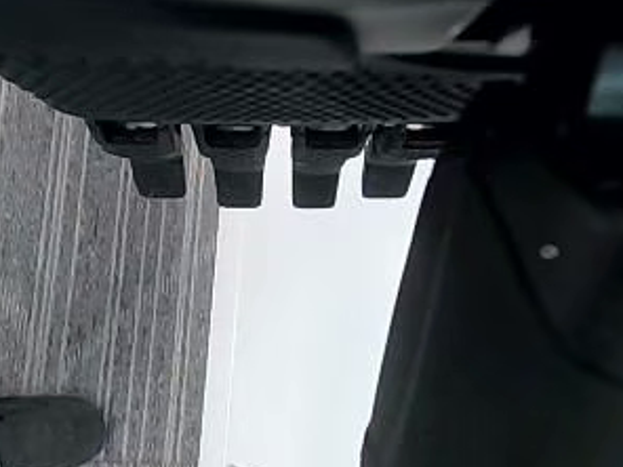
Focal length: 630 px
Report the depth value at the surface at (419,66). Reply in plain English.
Close to 6.2 centimetres.
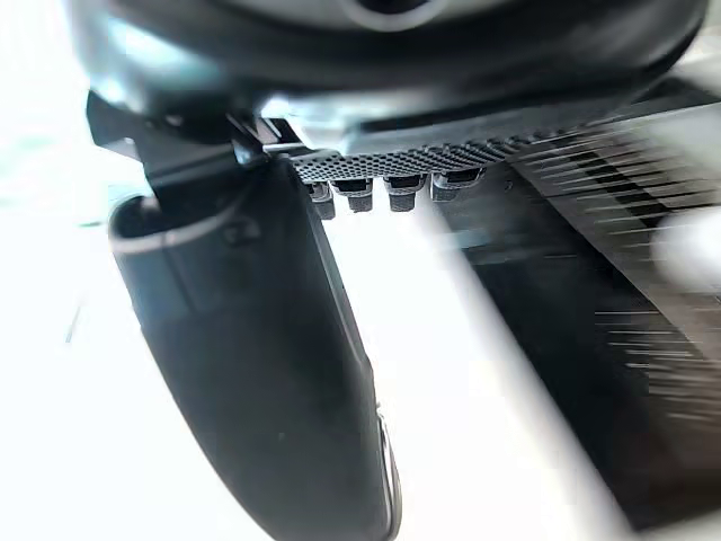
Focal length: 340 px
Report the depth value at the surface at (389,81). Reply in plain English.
Close to 4.6 centimetres.
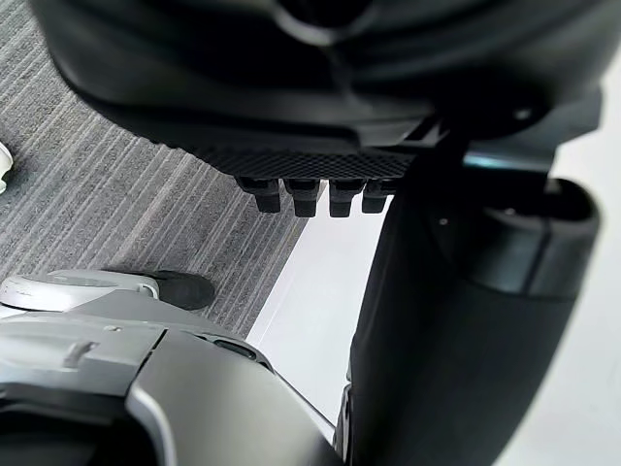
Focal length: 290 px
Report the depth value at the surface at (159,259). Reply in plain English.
Close to 56.5 centimetres.
